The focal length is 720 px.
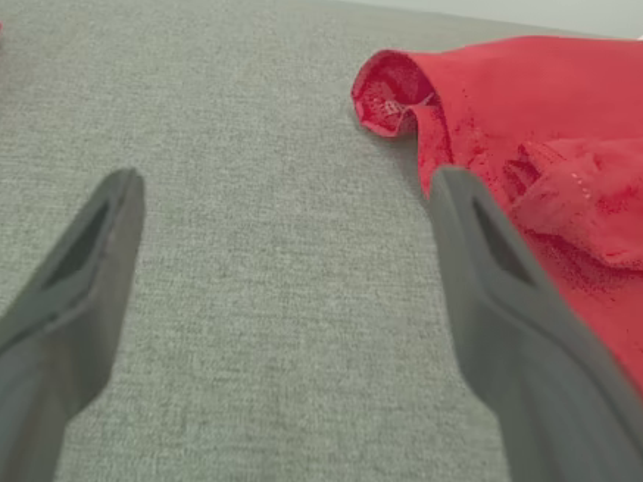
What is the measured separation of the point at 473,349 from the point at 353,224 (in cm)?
17.6

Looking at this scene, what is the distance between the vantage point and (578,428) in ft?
0.237

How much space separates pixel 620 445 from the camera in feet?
0.228

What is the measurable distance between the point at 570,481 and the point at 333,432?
0.141 metres

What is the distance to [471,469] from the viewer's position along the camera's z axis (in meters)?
0.205

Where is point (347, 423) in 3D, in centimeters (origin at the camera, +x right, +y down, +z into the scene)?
(0.7, 5.2, 20.8)

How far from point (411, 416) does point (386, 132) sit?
5.31 inches

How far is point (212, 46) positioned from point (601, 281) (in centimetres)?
21.8

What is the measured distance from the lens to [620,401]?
0.239ft

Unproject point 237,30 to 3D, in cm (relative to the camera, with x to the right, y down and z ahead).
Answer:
(-4.6, -11.6, 37.9)

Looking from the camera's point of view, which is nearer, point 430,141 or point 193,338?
point 193,338

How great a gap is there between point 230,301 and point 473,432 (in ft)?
0.271

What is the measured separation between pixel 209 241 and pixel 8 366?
0.569 ft

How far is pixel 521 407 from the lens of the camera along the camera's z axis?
8.0cm

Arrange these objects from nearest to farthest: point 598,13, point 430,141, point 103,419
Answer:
point 103,419, point 430,141, point 598,13

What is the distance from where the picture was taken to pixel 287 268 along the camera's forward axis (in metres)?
0.243

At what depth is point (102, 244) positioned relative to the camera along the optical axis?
9.1cm

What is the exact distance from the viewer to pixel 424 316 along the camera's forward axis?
238 mm

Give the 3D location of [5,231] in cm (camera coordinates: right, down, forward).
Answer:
(-10.7, -0.3, 23.5)

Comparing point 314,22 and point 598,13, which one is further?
point 598,13

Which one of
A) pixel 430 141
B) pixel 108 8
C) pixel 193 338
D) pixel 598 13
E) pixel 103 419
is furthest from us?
pixel 598 13

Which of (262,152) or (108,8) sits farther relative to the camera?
(108,8)

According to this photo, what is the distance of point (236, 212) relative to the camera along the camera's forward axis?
25.9cm
